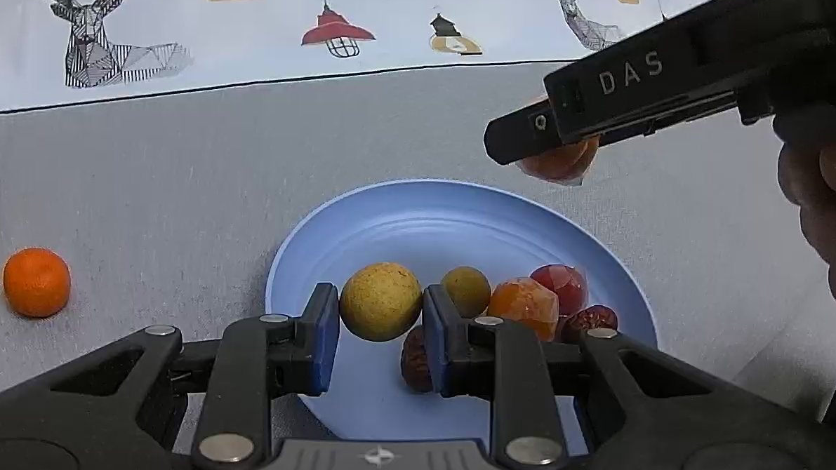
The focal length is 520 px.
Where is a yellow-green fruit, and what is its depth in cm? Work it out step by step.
Pixel: (381, 301)
Edge pixels: (380, 263), (380, 341)
Size in the image = 341 - 263 = 78 px
True size: about 2.2 cm
Distance from the camera = focal length * true size / size in the image = 520 * 2.2 / 78 = 14.7 cm
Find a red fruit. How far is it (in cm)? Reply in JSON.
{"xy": [564, 282], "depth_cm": 25.6}
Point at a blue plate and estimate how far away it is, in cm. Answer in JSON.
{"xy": [424, 225], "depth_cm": 31.0}
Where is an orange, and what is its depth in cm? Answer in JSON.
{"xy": [34, 278], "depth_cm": 20.7}
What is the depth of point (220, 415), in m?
0.068
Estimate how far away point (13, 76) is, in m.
0.388
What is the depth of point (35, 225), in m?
0.265
